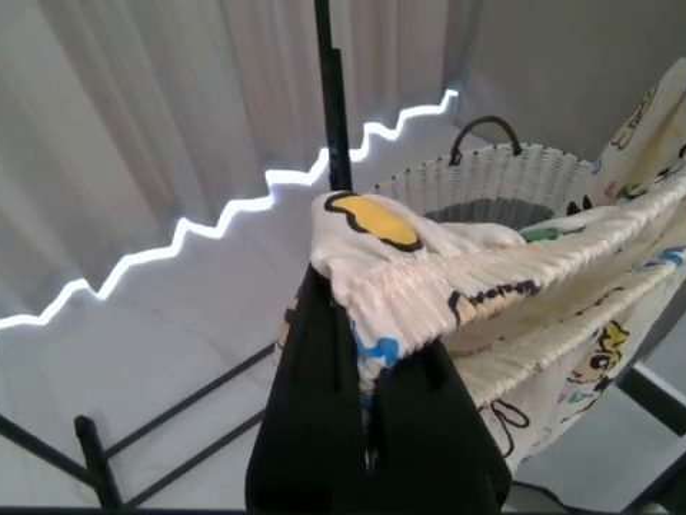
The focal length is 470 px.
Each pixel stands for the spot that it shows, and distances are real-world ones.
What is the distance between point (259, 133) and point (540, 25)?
0.94m

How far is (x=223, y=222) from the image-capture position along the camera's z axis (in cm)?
154.8

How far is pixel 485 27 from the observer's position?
1.61 meters

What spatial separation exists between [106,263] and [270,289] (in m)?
0.55

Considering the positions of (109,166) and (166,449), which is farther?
(109,166)

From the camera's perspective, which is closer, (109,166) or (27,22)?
(27,22)

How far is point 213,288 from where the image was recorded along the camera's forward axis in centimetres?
136.1

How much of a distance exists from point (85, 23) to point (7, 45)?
172 millimetres

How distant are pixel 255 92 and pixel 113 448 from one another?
1055 mm

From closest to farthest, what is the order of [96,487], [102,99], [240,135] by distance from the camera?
[96,487] < [102,99] < [240,135]

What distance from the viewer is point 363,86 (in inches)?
63.47

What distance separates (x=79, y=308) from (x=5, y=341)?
0.708 feet

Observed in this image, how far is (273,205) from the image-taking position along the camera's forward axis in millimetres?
1588

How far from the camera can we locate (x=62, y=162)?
1.22 meters

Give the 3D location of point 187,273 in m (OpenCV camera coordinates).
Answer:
(-0.480, 0.053, 1.400)

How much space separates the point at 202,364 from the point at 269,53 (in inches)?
35.13

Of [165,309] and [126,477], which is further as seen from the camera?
[165,309]

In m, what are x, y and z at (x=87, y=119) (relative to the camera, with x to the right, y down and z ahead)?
(-0.681, -0.367, 1.187)

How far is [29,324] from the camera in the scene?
1.29 meters

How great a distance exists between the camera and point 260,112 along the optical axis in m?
1.47

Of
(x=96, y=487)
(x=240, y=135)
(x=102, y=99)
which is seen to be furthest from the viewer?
(x=240, y=135)

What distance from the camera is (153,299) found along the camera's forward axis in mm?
1337

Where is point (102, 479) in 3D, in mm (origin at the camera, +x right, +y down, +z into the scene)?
(-530, 490, 974)
